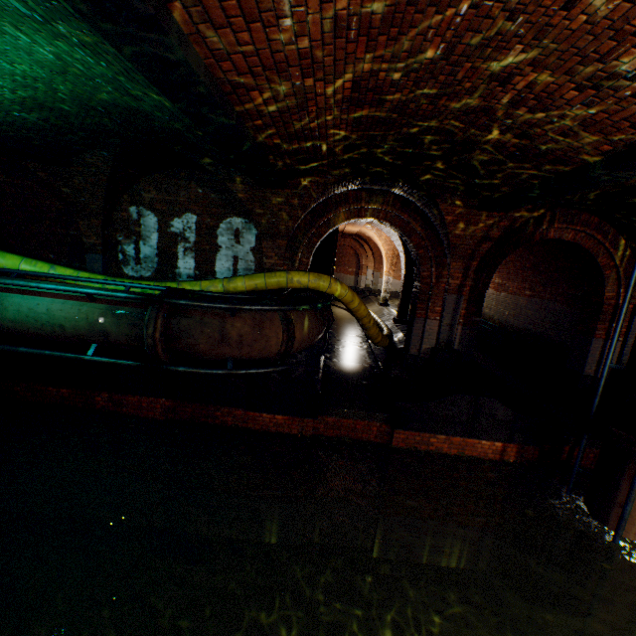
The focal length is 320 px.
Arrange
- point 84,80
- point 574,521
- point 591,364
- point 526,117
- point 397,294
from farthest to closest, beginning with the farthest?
1. point 397,294
2. point 591,364
3. point 574,521
4. point 84,80
5. point 526,117

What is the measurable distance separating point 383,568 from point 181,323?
7603 mm

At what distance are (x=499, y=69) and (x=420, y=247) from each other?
582 centimetres

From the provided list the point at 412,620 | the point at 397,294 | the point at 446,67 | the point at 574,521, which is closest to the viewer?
the point at 446,67

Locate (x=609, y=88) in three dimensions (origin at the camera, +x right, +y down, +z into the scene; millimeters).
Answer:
(2596, -2039, 2830)

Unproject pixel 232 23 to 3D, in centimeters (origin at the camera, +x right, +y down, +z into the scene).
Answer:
(-64, -219, 236)

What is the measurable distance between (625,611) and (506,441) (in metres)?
3.09

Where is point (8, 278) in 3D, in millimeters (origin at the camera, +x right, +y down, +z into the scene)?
(-5206, -660, 5348)

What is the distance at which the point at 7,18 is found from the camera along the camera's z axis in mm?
2926

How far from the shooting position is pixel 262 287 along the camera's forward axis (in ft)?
24.0

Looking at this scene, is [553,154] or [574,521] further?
[574,521]

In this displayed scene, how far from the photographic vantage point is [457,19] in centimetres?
242

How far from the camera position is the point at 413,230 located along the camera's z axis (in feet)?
28.0

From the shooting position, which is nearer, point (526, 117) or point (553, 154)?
point (526, 117)

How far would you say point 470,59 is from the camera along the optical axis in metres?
2.86

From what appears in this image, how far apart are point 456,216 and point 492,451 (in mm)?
5513

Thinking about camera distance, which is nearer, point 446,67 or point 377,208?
point 446,67

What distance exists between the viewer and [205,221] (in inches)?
344

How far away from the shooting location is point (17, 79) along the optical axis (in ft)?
14.0

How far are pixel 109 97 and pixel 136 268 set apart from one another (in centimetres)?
541

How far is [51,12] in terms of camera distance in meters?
2.55

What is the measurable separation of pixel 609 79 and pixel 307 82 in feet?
8.83

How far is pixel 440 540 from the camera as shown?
774 centimetres
